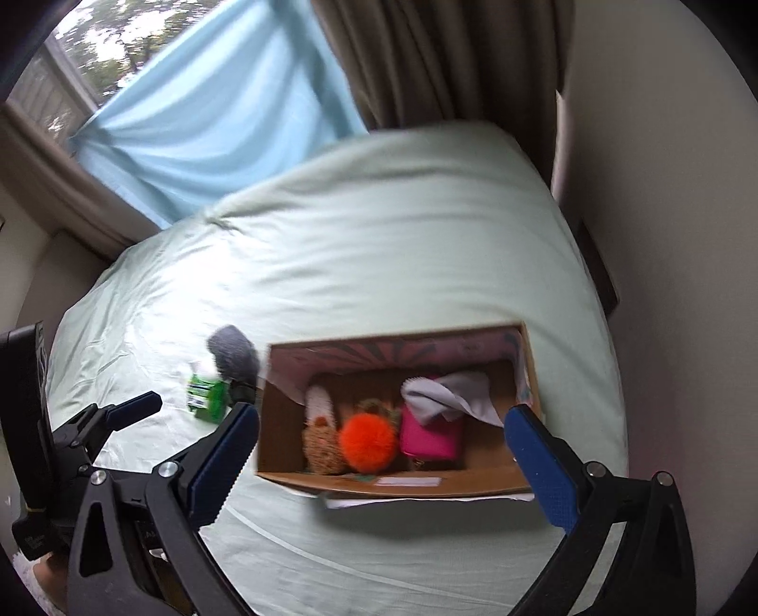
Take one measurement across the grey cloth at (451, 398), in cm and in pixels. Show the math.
Real size ≈ 5.6 cm
Edge pixels: (451, 421), (453, 373)
Size in the image = sqrt((453 - 451)^2 + (421 - 373)^2) = 48 px
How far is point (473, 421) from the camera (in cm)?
33.7
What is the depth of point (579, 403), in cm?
30.5
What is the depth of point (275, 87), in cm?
66.4
